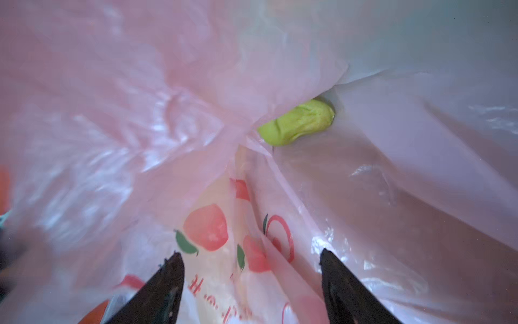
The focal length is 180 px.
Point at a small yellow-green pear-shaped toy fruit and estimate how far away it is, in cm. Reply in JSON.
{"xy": [297, 123], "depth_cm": 20.3}
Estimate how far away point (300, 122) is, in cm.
20.2
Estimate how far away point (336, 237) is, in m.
0.171
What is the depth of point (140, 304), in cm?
6.2
